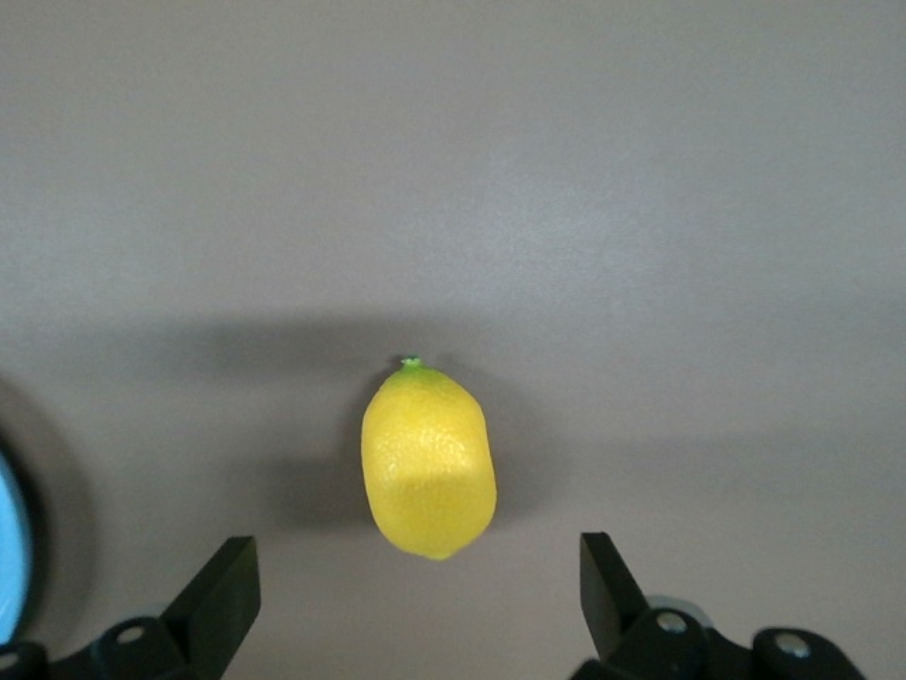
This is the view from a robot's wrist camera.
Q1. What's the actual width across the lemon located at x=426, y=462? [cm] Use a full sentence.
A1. The true width of the lemon located at x=426, y=462 is 5.5 cm.

